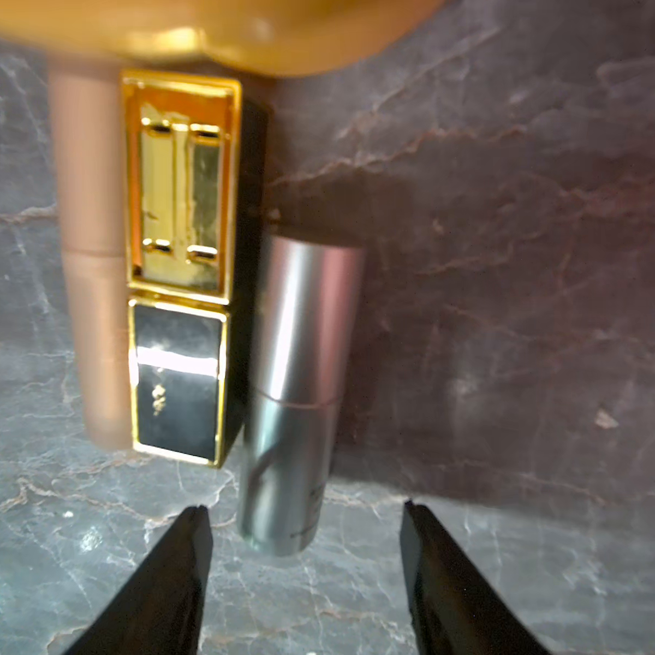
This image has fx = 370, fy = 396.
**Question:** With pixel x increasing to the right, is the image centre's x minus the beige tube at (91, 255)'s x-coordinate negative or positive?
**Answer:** positive

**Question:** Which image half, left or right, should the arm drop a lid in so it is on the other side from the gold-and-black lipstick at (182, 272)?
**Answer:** right

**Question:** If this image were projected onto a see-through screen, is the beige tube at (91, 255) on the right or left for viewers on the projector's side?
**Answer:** left

